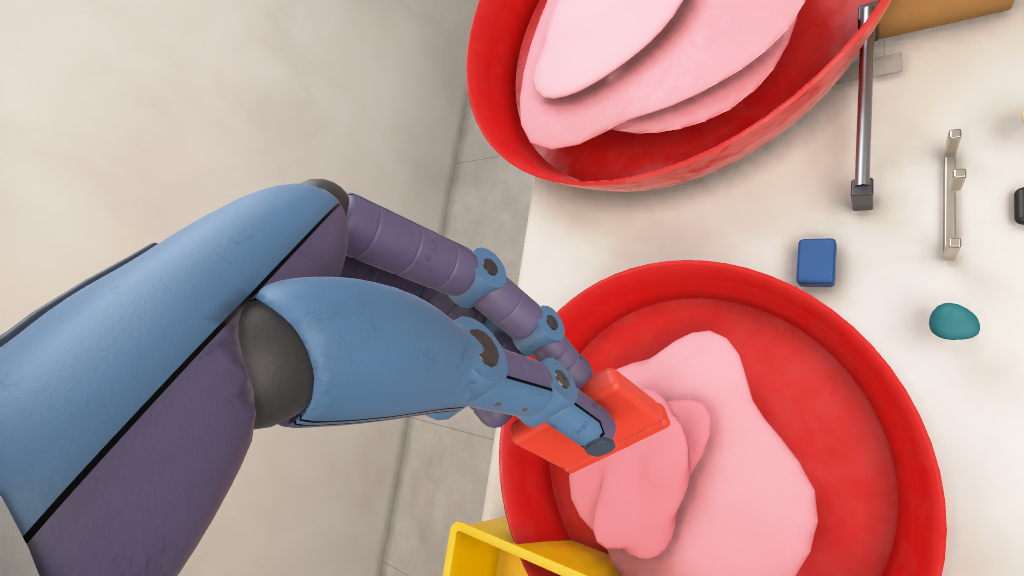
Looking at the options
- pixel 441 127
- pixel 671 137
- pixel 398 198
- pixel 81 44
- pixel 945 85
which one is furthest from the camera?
pixel 441 127

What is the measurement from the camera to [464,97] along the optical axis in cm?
240.0

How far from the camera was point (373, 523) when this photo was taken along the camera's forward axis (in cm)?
202.2

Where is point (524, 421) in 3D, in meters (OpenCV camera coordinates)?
(0.004, 0.043, 0.157)

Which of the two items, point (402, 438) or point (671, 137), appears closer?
point (671, 137)

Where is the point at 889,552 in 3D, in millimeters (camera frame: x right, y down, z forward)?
(446, 313, 577)

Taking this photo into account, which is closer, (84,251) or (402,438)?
(84,251)

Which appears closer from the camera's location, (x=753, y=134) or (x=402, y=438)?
(x=753, y=134)

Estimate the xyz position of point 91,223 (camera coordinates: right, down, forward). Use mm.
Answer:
(-1101, -169, 1279)

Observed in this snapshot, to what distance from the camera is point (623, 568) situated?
2.233 ft

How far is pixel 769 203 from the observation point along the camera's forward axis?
753 mm

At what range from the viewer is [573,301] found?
2.588ft

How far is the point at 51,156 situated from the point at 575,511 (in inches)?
58.56

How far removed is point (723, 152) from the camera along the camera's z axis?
703 millimetres

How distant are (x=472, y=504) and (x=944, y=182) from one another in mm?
1715

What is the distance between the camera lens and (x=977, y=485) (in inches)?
21.81

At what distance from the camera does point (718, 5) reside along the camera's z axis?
2.526 ft

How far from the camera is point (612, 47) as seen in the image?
0.835 metres

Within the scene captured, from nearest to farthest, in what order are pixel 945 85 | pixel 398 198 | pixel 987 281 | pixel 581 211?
pixel 987 281 < pixel 945 85 < pixel 581 211 < pixel 398 198

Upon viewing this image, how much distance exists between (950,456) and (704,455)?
0.887 ft

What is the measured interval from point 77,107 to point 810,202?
65.95 inches

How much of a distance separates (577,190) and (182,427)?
94.6 cm

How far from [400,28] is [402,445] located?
179.2cm
